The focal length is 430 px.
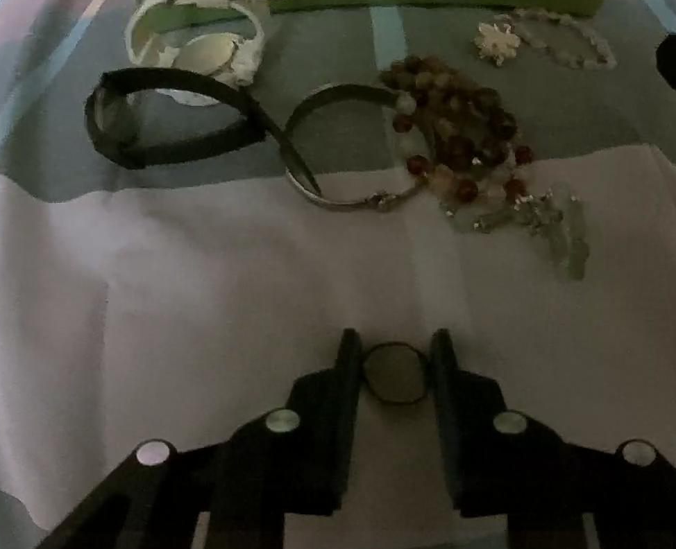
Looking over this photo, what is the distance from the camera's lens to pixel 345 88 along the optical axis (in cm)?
16.5

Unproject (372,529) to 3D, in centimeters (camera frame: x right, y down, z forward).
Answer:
(0.7, 7.4, 10.7)

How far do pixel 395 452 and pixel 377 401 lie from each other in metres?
0.02

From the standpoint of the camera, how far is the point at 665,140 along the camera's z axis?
0.15m

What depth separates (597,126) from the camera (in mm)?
156

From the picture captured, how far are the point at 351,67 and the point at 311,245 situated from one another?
9.0cm

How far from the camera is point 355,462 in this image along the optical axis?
0.12 m

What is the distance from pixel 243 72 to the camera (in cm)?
16.4

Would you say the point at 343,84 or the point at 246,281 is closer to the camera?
the point at 246,281

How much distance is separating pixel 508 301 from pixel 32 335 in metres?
0.17

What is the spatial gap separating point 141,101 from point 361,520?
7.57 inches

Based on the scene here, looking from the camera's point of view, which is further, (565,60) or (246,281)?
(565,60)

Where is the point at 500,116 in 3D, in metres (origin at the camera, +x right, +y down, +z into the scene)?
(0.063, -0.062, 0.150)

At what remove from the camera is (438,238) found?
14.0 cm

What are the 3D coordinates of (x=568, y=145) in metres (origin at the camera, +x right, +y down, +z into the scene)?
(0.096, -0.053, 0.153)

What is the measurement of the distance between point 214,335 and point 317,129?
88 millimetres

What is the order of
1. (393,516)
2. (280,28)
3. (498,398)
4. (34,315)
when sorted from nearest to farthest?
1. (498,398)
2. (393,516)
3. (34,315)
4. (280,28)

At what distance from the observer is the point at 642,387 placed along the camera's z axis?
11.4 centimetres

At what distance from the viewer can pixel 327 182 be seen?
0.498 ft

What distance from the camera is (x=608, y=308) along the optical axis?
0.413ft

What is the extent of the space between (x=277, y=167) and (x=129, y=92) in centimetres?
8.2

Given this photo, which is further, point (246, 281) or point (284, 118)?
point (284, 118)

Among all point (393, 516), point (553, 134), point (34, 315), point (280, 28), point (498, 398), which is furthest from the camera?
point (280, 28)
